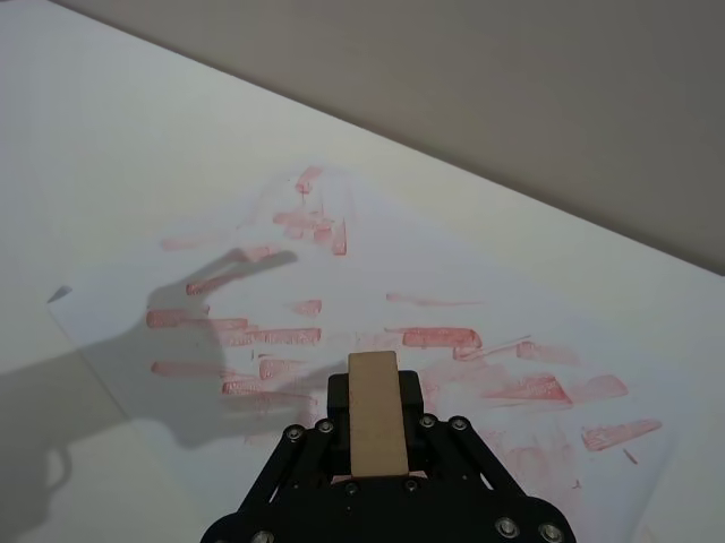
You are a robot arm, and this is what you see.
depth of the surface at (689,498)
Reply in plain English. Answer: Looks like 19.0 cm.
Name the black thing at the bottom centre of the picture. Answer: A robot gripper.
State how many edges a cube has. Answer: A cube has 12 edges.
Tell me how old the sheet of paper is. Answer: Can't tell from the photo.
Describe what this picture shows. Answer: A black gripper holding a tan block is over a white sheet of paper covered in red smudges and streaks, with a shadow falling across the left side.
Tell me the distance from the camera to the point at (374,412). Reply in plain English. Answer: About 14.5 cm.
